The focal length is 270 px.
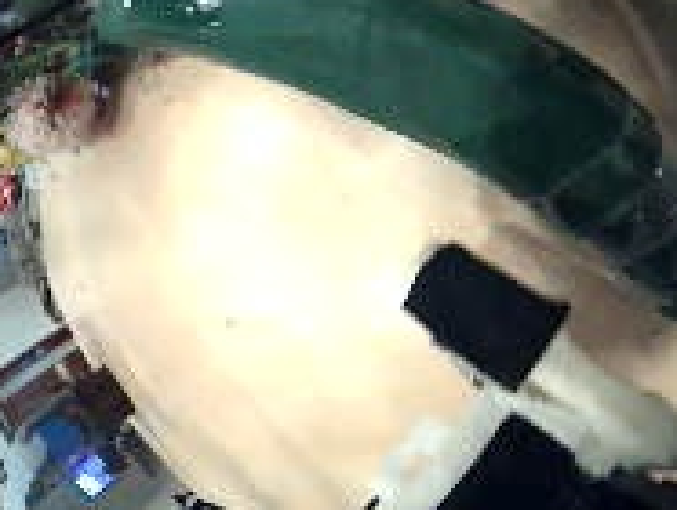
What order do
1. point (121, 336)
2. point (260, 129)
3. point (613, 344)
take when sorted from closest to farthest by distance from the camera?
point (613, 344) → point (260, 129) → point (121, 336)

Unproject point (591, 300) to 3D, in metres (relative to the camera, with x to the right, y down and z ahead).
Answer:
(0.081, 0.011, 0.066)

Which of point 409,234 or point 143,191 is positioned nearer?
point 409,234

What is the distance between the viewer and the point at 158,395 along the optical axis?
11.15 inches

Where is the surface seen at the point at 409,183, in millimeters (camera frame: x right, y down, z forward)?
(22, -23, 86)

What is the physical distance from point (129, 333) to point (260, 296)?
237mm

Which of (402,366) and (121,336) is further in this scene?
(121,336)

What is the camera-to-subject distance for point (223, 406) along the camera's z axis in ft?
0.64

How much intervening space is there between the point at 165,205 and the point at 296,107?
4.03 inches

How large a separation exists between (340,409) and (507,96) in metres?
0.15

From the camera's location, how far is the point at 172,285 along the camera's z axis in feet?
0.56

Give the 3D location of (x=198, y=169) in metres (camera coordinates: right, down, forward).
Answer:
(-0.068, -0.043, 0.127)

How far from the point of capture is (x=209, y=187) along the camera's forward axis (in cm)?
12.7

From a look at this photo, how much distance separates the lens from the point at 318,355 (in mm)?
126

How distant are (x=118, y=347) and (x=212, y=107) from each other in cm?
36.1

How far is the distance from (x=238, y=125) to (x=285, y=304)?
8.1cm

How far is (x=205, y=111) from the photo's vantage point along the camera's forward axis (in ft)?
0.38

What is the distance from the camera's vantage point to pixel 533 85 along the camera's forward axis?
0.04 m

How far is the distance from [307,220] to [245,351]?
0.308ft

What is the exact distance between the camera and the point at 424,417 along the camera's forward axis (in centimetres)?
10.8

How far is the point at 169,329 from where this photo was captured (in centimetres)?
19.5

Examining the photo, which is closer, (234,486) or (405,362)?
(405,362)

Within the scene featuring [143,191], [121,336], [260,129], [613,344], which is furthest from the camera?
[121,336]
